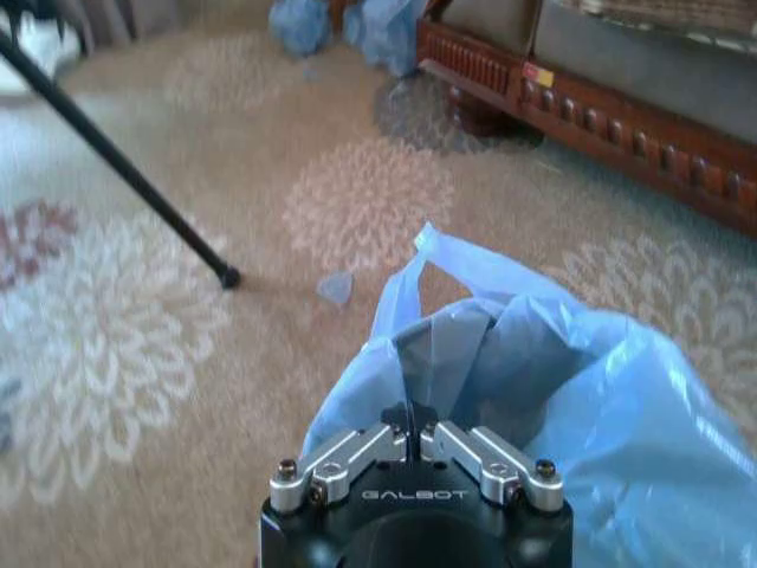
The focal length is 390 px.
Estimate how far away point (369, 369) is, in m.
0.205
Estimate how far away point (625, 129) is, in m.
0.586
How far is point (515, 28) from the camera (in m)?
0.666
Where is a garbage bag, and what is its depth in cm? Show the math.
Position in the image: (298, 23)
Endpoints: (270, 28), (330, 28)
Apparent size = 330 − 270 = 60 px
Real size ≈ 18.0 cm
Depth = focal length × real size / apparent size = 390 × 18.0 / 60 = 117.0 cm
